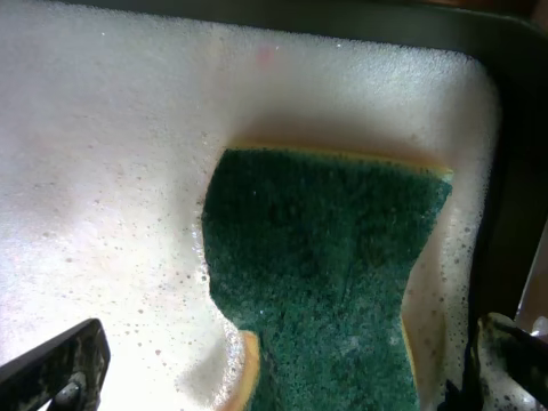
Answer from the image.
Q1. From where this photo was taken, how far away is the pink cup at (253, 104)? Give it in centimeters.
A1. not visible

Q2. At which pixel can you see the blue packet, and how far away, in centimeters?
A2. no blue packet in this image

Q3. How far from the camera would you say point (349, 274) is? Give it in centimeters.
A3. 11.6

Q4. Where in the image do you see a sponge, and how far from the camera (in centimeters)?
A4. (321, 263), 11.5 centimeters

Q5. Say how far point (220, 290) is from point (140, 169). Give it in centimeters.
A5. 4.8

